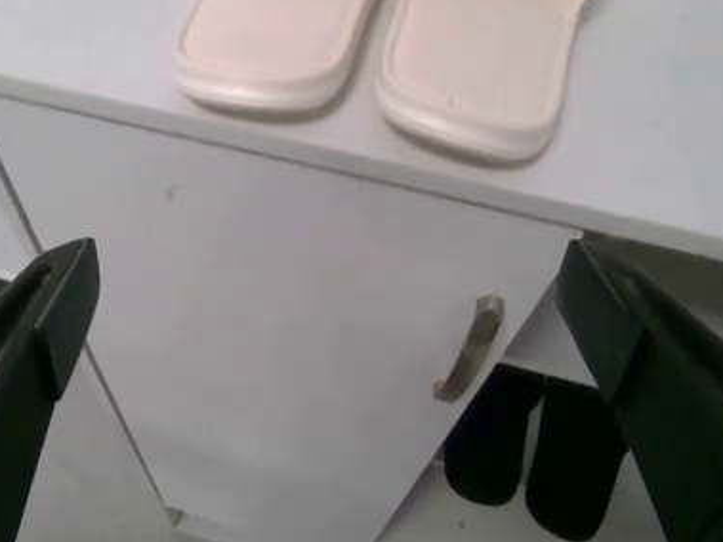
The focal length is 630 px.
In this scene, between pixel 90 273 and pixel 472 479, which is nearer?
pixel 90 273

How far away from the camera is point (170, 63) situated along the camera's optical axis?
0.884 feet

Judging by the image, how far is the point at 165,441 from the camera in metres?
0.583

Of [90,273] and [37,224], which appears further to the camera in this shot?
[37,224]

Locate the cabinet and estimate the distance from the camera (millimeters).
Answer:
[254, 312], 360 millimeters

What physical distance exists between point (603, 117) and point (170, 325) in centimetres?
27.3

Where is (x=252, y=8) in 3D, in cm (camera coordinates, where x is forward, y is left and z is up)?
(27.7, 4.9, 11.8)

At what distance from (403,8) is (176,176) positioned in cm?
13.0

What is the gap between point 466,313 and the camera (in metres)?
0.325

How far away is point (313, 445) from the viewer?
0.503m

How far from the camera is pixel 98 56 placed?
0.868 feet

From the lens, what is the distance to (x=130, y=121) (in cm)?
25.8

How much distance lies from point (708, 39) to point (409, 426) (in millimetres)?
290

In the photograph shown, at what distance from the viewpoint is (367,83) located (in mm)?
276

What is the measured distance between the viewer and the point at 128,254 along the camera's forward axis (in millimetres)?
337

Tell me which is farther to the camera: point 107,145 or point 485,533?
point 485,533

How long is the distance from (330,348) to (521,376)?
0.398 meters

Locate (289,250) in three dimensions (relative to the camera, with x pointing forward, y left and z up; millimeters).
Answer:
(311, 37, 10)
